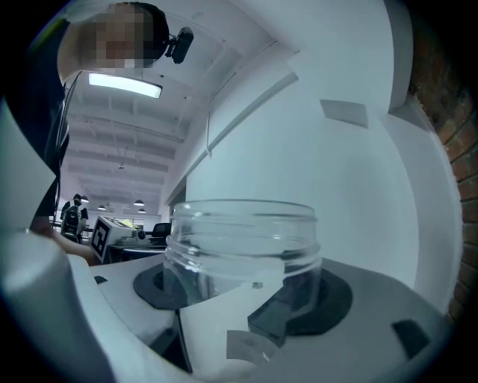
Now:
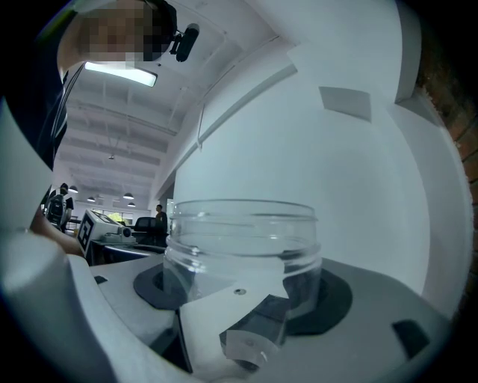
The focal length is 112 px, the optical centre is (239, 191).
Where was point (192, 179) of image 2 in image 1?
[204, 185]
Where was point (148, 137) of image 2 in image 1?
[155, 145]
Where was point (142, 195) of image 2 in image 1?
[152, 201]
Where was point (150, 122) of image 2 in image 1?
[157, 131]
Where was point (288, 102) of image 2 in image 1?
[291, 110]
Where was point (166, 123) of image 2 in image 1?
[172, 132]
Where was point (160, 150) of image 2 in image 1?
[168, 157]
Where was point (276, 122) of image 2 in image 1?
[282, 130]
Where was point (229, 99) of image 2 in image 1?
[235, 107]
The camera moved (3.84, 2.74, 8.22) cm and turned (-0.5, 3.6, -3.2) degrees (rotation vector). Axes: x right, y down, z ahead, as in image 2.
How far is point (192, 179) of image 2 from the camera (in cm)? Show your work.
Same point in image 1: (204, 185)
Lens distortion: small
Without the rotation = (204, 185) rotated by (0.5, -3.6, 3.2) degrees = (197, 182)
Parallax in x = 197 - 192 = 5 px, too small to triangulate
Depth ≈ 135.5 cm
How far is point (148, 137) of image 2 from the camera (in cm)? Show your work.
Same point in image 1: (155, 145)
Lens distortion: too large to triangulate
Depth ≈ 284.3 cm
